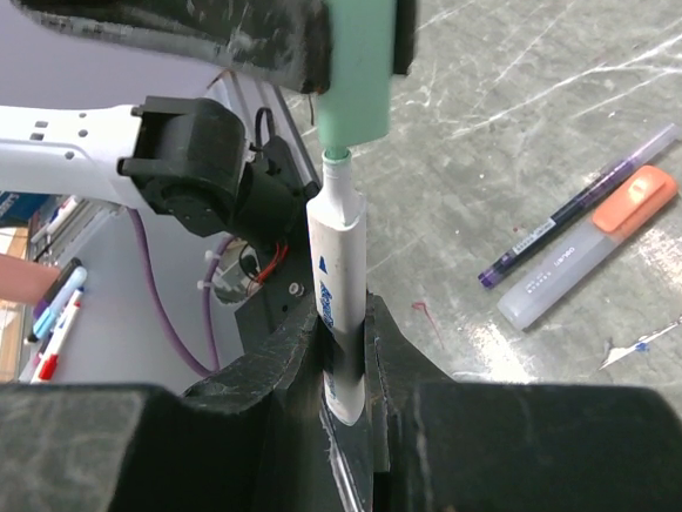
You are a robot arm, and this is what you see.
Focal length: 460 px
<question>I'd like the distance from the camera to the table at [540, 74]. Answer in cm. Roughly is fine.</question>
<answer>32 centimeters</answer>
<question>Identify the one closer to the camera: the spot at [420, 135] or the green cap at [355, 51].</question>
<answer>the green cap at [355, 51]</answer>
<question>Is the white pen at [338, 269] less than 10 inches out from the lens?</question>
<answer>yes</answer>
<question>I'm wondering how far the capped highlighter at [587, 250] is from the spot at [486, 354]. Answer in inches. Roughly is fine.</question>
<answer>3 inches</answer>
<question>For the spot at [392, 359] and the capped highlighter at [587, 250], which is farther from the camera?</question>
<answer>the capped highlighter at [587, 250]</answer>
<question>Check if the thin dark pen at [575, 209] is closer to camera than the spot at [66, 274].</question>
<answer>yes</answer>
